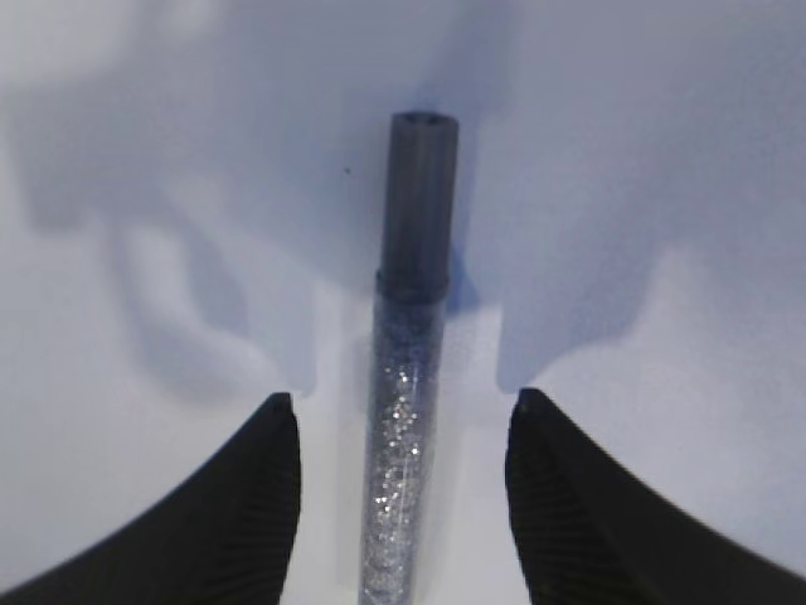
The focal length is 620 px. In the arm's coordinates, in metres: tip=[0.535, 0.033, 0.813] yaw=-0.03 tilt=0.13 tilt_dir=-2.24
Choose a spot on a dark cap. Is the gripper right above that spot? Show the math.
Dark cap: pixel (416, 203)
Where the gripper would land: (401, 388)
Offset right in the picture ~ 0.002 m
Offset up in the picture ~ 0.040 m
Picture right, in the arm's axes = (cos(yaw), sin(yaw)) = (cos(-0.03), sin(-0.03)) = (1.000, -0.030)
Picture up, in the arm's axes = (-sin(yaw), cos(yaw)) = (0.030, 1.000)
Move = offset right * picture right + offset up * picture up = 0.002 * (1.000, -0.030) + 0.040 * (0.030, 1.000) = (0.003, 0.040) m
New position = tip + move = (0.535, 0.033) + (0.003, 0.040) = (0.538, 0.073) m
Distance to move = sqrt(0.003**2 + 0.040**2) = 0.040 m
Lined up (within 0.02 m)? 0.040 >= 0.02, so no
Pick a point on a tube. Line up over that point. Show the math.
Tube: pixel (406, 479)
Where the gripper would land: (401, 388)
Offset right in the picture ~ 0.001 m
Offset up in the picture ~ -0.024 m
Picture right, in the arm's axes = (cos(yaw), sin(yaw)) = (cos(-0.03), sin(-0.03)) = (1.000, -0.030)
Picture up, in the arm's axes = (-sin(yaw), cos(yaw)) = (0.030, 1.000)
Move = offset right * picture right + offset up * picture up = 0.001 * (1.000, -0.030) + (-0.024) * (0.030, 1.000) = (0.000, -0.024) m
New position = tip + move = (0.535, 0.033) + (0.000, -0.024) = (0.535, 0.009) m
Distance to move = sqrt(0.000**2 + (-0.024)**2) = 0.024 m
Lined up before the move (within 0.02 m)? 0.024 >= 0.02, so no
